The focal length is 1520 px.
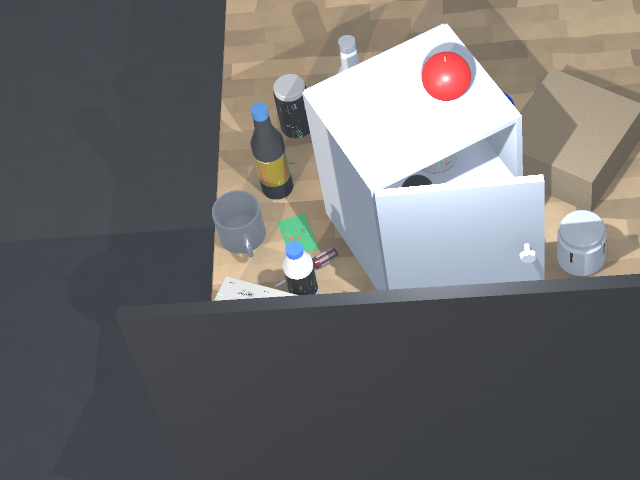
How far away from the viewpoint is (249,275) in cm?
276.4

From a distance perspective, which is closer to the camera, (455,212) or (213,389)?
(213,389)

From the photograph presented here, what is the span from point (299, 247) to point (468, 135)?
1.207 feet

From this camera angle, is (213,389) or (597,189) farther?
(597,189)

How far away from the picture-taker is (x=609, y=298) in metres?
2.008

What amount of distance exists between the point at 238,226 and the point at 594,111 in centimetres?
68.4

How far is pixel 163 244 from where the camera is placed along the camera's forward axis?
3594mm

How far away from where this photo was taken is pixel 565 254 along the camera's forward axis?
2.640 meters

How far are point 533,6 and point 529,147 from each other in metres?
0.440

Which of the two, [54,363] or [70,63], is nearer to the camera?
[54,363]

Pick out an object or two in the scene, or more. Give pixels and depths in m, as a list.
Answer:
- jar (291, 105): 2.843 m
- bottle (270, 155): 2.744 m

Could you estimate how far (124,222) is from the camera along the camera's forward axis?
11.958ft

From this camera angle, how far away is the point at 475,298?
200.8 centimetres

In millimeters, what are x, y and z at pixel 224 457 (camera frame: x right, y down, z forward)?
(-150, 341, 2391)

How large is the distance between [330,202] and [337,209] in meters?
0.034

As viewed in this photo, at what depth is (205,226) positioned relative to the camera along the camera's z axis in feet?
11.842

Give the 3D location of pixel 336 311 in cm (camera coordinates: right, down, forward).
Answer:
(2.2, 9.6, 203.5)

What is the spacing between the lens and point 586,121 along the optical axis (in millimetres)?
2752
